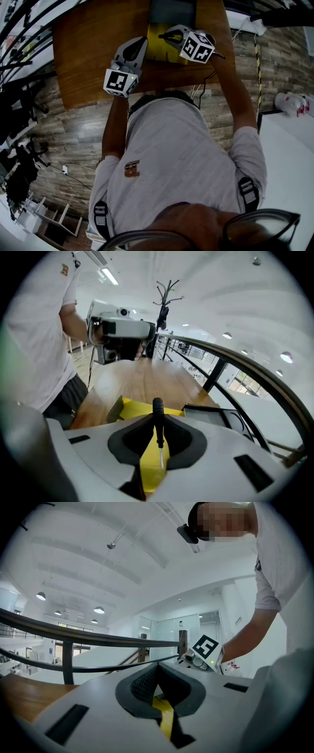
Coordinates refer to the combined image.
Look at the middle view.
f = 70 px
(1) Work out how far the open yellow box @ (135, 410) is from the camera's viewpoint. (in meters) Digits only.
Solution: 0.210
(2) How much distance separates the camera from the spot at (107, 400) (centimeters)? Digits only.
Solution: 21.5
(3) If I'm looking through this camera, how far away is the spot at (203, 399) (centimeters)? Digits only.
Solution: 34.0
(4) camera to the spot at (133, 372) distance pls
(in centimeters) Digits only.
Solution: 39.2
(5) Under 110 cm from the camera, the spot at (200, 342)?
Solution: Yep
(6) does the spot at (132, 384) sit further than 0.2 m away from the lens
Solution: Yep
